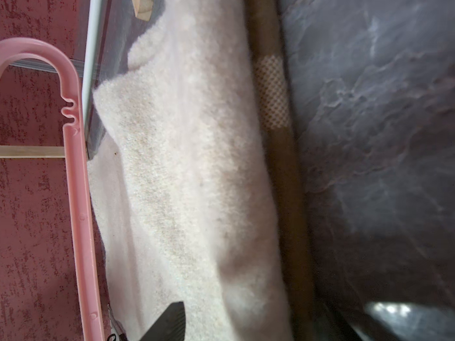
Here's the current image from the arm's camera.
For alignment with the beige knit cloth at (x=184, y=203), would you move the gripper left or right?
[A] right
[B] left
B
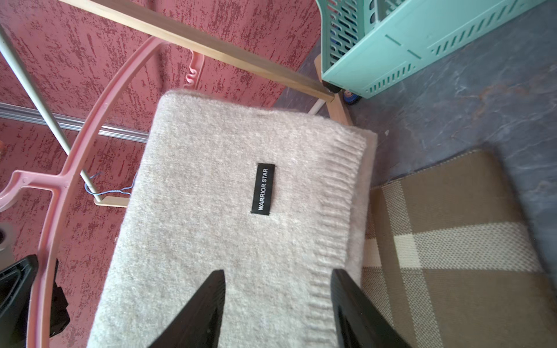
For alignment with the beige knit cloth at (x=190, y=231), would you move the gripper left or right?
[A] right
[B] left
B
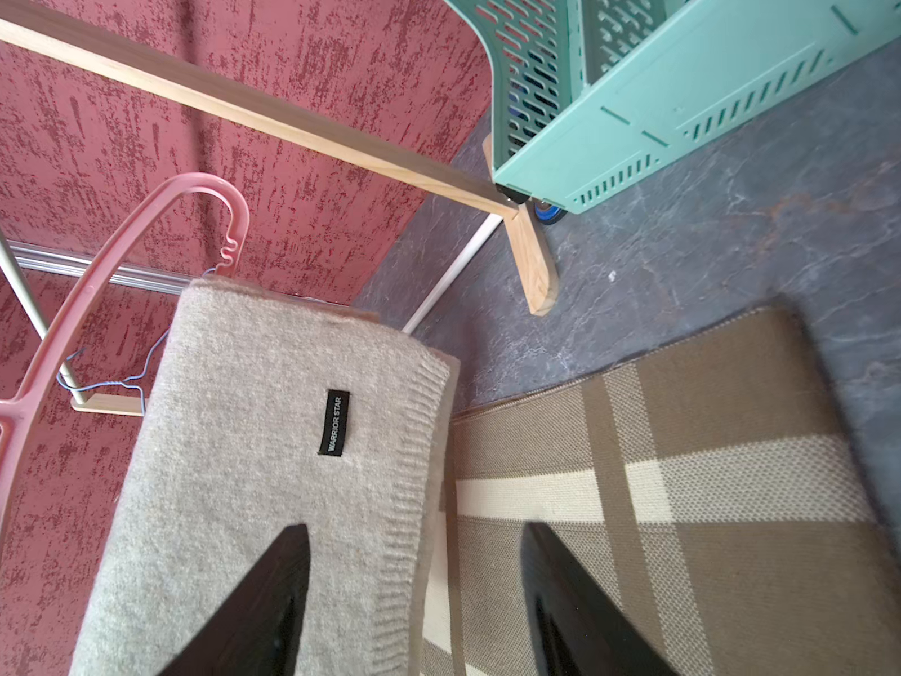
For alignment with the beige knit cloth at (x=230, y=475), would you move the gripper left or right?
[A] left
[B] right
A
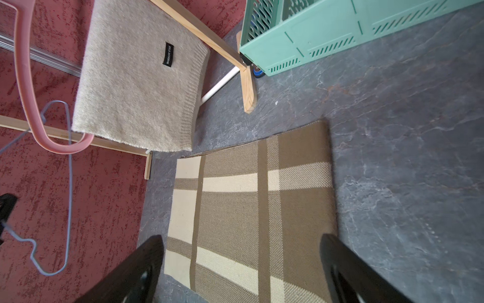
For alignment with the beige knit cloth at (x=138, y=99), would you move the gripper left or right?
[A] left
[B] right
A
